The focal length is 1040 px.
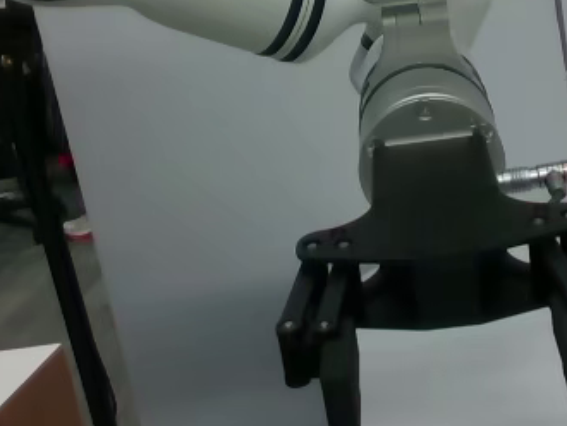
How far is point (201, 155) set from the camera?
0.910 metres

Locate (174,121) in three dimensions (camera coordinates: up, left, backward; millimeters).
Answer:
(79, 94, -903)

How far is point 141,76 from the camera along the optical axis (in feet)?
2.931

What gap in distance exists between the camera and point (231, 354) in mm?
969

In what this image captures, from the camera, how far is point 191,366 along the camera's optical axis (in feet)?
3.209

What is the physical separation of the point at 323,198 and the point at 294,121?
0.241ft

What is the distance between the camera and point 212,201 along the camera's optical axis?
0.923 m

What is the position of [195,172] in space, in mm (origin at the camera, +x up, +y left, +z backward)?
(35, 77, -916)

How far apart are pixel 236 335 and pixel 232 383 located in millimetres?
48

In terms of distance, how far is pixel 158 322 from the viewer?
38.07 inches

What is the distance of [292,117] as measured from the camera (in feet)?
2.919

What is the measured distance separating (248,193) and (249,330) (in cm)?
13.1

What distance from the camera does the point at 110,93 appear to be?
2.957ft

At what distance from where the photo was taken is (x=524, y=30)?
0.844 metres

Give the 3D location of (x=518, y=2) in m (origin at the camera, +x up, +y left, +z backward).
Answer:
(0.174, -0.193, -0.838)
